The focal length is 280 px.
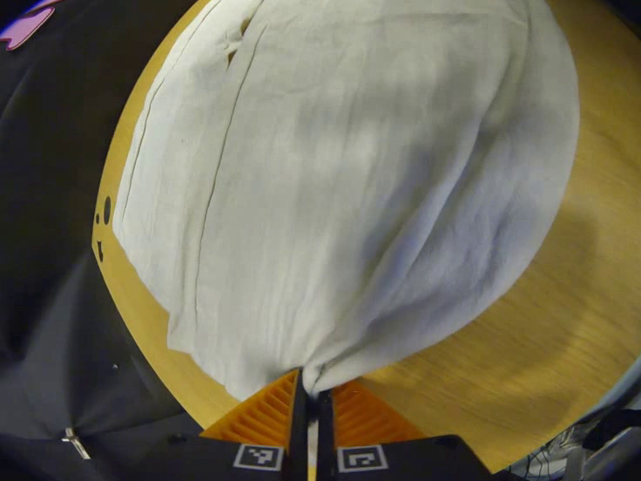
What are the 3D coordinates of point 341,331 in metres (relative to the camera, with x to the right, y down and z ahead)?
(0.009, 0.042, 0.107)

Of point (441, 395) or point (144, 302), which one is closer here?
point (441, 395)

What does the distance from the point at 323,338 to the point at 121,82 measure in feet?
1.702

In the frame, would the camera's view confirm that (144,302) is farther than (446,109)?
Yes

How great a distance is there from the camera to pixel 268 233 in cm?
13.5

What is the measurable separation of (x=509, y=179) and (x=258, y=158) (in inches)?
4.58

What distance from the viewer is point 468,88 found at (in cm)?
7.8

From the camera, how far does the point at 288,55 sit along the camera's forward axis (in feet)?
0.411

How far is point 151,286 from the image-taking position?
0.220m

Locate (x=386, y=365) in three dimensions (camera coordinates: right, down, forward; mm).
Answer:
(29, 62, 109)

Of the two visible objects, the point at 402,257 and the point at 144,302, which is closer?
the point at 402,257

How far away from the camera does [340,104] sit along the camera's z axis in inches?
4.32

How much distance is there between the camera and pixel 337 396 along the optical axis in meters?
0.102

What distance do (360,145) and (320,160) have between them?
20 mm

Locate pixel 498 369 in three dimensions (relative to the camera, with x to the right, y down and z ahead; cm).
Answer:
(7.0, 5.7, 8.1)

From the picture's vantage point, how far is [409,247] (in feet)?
0.303

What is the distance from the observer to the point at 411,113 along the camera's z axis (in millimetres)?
93

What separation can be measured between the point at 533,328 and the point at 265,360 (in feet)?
0.431

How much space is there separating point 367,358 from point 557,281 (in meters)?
0.081

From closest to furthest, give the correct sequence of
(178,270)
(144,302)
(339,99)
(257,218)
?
(339,99) → (257,218) → (178,270) → (144,302)

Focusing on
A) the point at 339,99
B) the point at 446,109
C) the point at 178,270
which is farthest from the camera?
the point at 178,270

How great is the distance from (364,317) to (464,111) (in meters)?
0.096

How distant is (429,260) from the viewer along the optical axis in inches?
3.57
